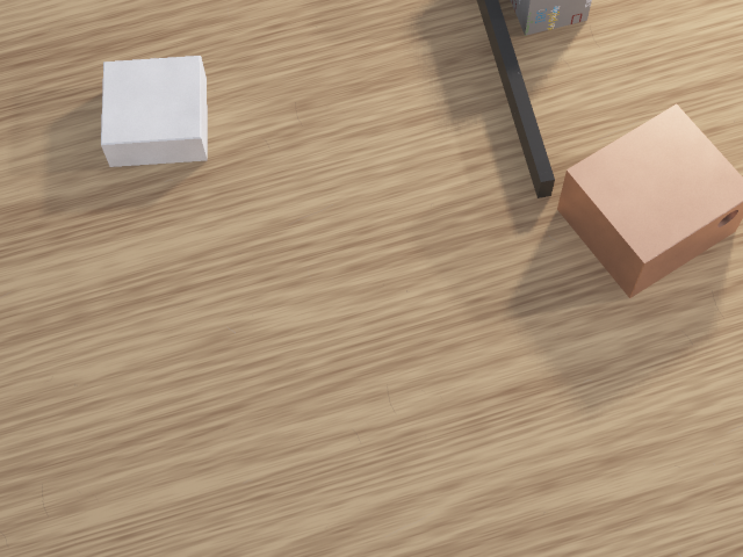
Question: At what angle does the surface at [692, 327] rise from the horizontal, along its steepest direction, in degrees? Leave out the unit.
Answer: 0

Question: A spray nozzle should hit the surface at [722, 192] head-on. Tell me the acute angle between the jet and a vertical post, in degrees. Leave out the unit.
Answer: 0

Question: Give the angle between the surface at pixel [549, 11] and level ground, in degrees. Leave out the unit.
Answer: 90

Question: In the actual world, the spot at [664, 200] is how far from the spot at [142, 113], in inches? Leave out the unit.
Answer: 13

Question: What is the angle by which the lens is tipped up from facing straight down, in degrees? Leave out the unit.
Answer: 25

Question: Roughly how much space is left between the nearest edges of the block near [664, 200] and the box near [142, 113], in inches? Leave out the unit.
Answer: 9

